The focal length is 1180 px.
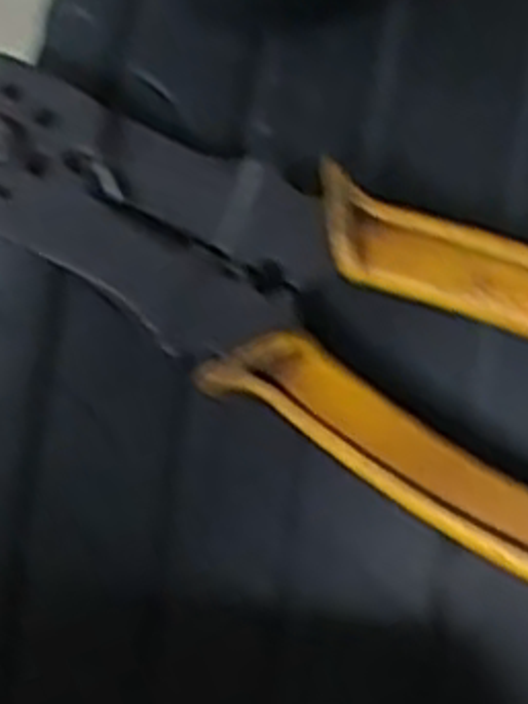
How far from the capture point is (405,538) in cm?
24.0

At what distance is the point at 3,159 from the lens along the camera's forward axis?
0.917 ft

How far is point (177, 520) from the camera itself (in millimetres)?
260

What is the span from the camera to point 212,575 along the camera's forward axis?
0.851 ft

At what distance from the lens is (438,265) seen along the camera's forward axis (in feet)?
0.790

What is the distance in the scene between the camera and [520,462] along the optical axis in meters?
0.242

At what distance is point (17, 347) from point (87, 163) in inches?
1.74

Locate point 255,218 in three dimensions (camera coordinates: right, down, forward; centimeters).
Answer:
(-0.1, -2.8, 25.8)

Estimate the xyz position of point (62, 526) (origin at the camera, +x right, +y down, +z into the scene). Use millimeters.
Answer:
(-45, 40, 271)

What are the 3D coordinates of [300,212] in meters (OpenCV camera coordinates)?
(0.008, -0.029, 0.255)

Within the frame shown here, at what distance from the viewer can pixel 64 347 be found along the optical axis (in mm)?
271

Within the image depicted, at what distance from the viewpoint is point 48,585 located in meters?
0.273

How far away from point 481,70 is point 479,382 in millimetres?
75

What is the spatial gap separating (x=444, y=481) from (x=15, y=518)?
105 mm

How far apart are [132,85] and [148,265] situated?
5.3 cm

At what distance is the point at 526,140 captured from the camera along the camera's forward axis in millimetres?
258
